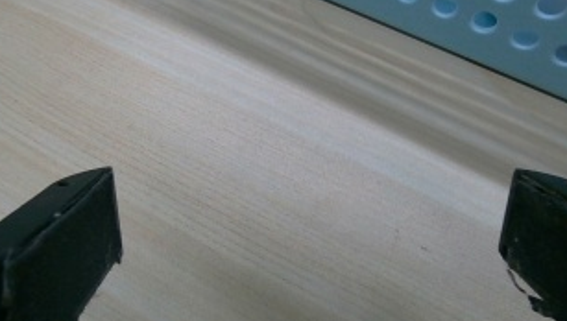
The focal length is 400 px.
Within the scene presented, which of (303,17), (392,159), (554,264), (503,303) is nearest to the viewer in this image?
(554,264)

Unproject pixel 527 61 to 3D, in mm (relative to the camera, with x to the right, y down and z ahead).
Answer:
(91, -37, 151)

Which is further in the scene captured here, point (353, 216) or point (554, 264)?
point (353, 216)

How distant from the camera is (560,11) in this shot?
13.0cm

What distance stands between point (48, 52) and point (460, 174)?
17.6cm

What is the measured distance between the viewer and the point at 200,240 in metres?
0.14

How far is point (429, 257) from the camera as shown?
0.14 m

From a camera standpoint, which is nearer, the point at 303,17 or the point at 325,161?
the point at 325,161

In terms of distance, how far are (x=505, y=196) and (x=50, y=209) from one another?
141 mm

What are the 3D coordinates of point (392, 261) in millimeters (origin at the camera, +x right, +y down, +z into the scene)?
(36, 33, 134)

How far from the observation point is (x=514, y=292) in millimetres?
130

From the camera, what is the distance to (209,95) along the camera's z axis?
0.16 m

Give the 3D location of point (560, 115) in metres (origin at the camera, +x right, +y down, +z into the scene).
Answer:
(0.107, -0.018, 0.157)

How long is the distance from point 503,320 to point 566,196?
7.2cm

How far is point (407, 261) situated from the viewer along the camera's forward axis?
0.13 metres

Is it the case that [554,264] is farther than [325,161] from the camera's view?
No

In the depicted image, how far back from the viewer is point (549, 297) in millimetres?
75

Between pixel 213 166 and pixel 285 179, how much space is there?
0.089 ft

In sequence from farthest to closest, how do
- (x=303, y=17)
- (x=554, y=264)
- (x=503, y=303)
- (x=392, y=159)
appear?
(x=303, y=17) > (x=392, y=159) > (x=503, y=303) > (x=554, y=264)

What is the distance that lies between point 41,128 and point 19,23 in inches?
2.37

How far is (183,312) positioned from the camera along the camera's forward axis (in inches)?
5.02

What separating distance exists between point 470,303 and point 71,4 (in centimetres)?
20.5

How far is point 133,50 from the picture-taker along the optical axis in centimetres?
17.1
